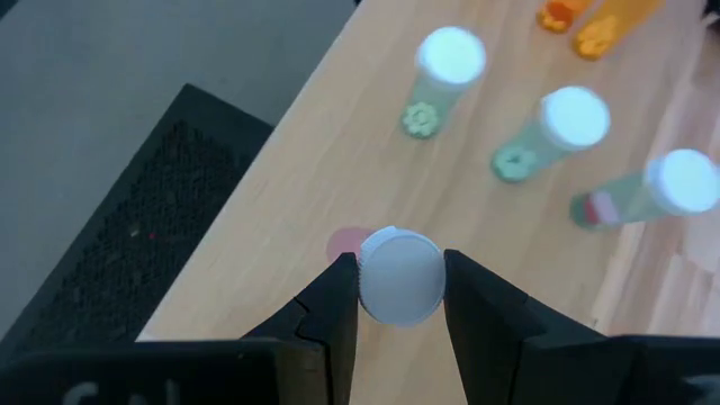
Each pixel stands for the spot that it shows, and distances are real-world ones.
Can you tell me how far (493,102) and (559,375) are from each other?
186mm

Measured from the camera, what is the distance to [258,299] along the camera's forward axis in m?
0.176

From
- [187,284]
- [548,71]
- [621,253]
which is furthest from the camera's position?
[621,253]

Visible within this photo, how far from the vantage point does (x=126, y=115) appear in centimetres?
110.3

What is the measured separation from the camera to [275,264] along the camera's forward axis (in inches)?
7.09

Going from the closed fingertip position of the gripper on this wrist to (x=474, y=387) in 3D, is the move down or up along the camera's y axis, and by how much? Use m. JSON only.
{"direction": "down", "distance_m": 0.022}

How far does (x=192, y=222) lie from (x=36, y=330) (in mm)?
252

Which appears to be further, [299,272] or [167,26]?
[167,26]

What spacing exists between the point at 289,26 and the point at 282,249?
47.72 inches

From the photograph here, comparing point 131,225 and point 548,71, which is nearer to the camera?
point 548,71

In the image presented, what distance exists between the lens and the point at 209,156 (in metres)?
0.576

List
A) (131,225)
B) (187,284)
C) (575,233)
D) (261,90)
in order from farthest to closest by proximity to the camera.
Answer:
1. (261,90)
2. (131,225)
3. (575,233)
4. (187,284)

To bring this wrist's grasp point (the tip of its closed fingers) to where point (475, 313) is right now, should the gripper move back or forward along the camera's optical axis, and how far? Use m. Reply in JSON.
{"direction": "back", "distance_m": 0.030}

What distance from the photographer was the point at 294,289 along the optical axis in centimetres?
17.8

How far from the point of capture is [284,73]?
1164mm

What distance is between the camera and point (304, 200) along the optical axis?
188 millimetres

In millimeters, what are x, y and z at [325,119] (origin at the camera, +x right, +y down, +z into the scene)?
(-21, -47, 198)

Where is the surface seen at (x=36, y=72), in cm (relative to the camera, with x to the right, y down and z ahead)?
(-101.0, -41.2, 111.3)

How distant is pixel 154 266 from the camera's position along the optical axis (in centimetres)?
53.2

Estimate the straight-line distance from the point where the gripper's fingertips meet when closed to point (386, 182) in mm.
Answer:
90

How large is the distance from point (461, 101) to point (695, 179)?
4.39 inches

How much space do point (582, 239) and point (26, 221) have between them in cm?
135.9

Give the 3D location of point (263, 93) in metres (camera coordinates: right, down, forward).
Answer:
(-0.314, -0.352, 1.143)

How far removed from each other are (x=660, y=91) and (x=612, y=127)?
0.145 ft

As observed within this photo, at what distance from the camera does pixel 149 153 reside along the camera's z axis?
0.569 metres

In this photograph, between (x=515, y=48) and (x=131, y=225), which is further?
(x=131, y=225)

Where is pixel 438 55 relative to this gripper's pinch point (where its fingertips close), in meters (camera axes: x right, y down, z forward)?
(0.019, -0.078, 0.034)
